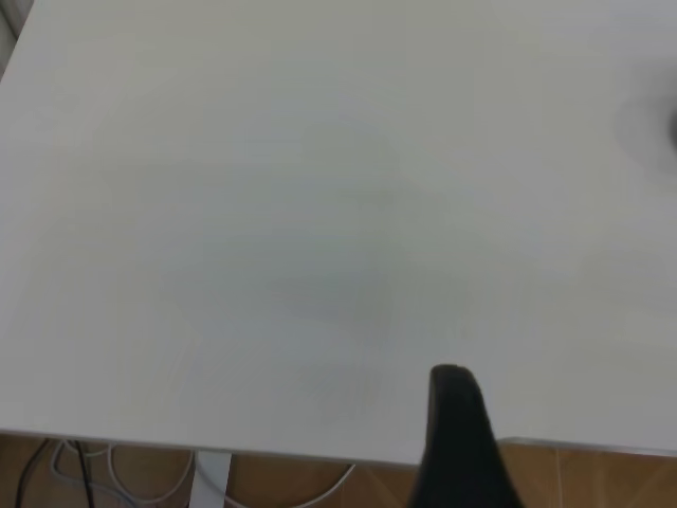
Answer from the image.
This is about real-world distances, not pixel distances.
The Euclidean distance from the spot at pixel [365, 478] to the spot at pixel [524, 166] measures 94.2 cm.
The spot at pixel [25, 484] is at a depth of 134.4 cm.
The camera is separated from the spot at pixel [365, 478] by 133.7 cm.
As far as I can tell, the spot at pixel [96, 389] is 46.9 cm from the camera.
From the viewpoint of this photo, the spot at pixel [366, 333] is 49.5 cm away.
